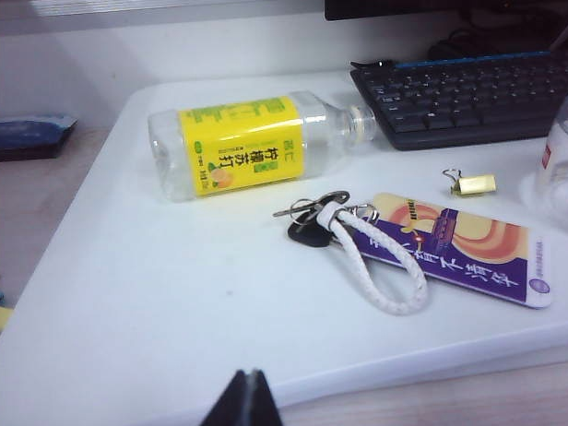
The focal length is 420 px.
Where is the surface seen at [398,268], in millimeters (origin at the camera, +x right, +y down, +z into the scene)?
(68, 33, 245)

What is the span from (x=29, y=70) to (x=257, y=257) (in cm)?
46.2

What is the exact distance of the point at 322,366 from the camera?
199mm

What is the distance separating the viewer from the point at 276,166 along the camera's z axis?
31.8 cm

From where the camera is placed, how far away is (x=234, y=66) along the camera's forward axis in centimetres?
55.9

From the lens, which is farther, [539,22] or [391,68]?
[539,22]

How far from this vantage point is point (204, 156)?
0.30 m

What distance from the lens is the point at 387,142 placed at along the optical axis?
0.38 meters

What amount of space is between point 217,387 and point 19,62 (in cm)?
52.8

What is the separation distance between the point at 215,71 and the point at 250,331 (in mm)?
430

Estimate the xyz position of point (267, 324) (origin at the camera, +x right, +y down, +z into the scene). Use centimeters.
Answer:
(-0.9, 5.9, 22.2)

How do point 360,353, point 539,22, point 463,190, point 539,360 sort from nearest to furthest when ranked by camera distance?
point 360,353 → point 539,360 → point 463,190 → point 539,22

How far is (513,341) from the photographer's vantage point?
0.21 meters

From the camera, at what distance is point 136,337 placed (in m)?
0.22

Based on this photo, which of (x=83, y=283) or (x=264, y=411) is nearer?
(x=264, y=411)

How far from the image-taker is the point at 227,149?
300 millimetres

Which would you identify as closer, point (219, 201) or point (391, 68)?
point (219, 201)

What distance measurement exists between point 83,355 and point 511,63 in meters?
0.48

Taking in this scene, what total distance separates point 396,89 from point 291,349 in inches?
11.79

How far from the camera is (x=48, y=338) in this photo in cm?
22.3

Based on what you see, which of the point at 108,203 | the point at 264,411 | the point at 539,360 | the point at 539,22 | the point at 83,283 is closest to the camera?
the point at 264,411

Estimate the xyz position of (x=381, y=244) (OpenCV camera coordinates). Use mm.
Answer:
(55, 18, 235)

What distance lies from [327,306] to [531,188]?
0.631ft
